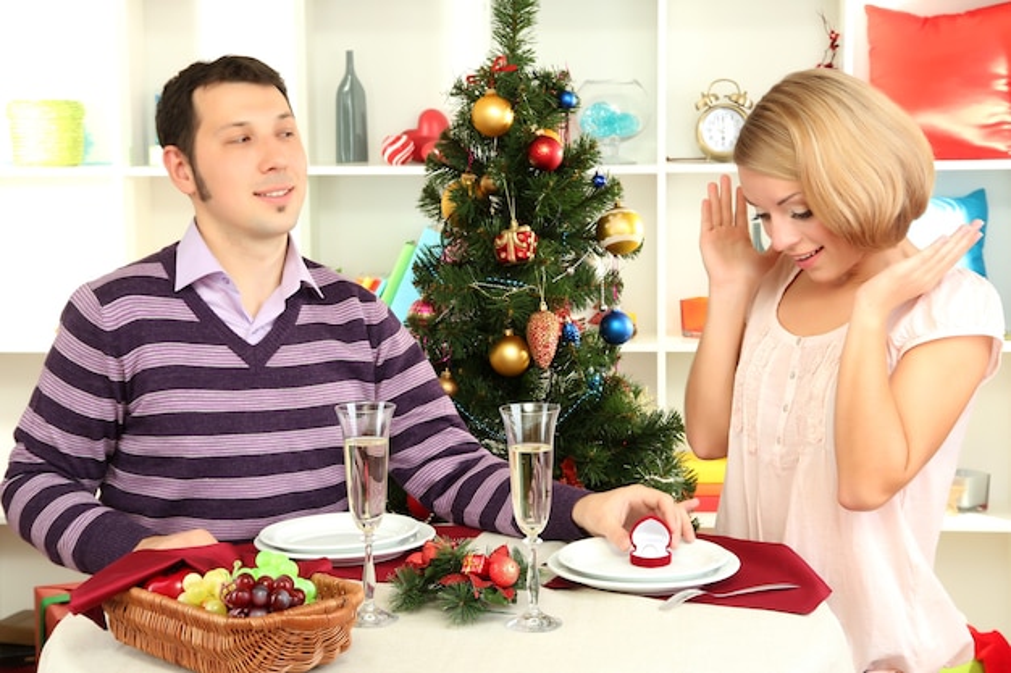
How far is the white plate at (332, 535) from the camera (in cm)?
174.9
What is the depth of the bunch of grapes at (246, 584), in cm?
133.9
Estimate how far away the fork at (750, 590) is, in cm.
155.6
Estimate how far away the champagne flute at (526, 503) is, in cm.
142.9
